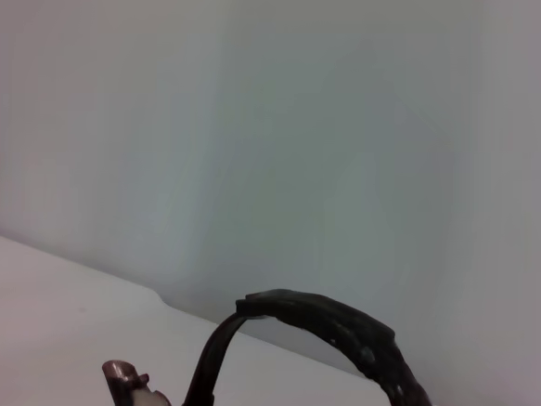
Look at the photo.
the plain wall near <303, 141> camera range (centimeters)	55
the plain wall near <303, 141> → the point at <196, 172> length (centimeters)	14
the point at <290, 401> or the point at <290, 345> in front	point at <290, 401>
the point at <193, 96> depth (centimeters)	61
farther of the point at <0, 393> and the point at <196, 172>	point at <196, 172>
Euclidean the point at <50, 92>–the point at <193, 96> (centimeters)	24
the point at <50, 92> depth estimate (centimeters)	74
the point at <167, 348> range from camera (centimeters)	52
